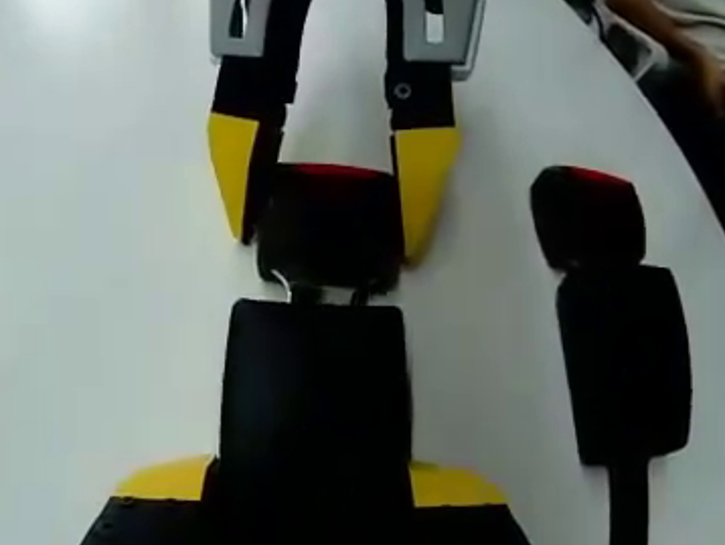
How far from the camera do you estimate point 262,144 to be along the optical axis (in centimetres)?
14.9

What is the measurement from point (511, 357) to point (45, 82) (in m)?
0.34

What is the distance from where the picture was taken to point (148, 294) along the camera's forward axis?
15.1cm

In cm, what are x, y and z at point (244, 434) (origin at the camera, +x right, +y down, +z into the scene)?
(-2.9, 4.2, 10.2)

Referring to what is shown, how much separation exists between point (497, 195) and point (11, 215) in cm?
24.5

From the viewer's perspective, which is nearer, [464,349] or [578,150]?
[464,349]

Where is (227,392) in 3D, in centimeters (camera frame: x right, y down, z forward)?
(-3.5, 3.2, 10.8)

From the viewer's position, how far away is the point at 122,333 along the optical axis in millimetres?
141

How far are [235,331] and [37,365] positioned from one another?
90mm

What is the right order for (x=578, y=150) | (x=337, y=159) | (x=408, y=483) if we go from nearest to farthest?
(x=408, y=483), (x=337, y=159), (x=578, y=150)

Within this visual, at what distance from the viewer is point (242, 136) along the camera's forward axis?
0.14 m

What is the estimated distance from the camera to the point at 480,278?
0.17 meters

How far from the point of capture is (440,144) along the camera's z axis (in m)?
0.14

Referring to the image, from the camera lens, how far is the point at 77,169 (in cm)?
18.1

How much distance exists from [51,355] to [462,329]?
15.9 centimetres

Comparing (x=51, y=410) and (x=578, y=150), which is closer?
(x=51, y=410)

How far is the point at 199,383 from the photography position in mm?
136

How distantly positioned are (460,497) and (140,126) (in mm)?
226

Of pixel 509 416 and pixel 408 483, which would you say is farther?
pixel 509 416

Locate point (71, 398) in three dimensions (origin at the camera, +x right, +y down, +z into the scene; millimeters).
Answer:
(-102, 47, 123)

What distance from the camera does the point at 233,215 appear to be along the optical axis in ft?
0.52

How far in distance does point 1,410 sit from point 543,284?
229mm

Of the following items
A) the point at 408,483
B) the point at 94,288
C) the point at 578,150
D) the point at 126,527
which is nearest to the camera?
the point at 126,527
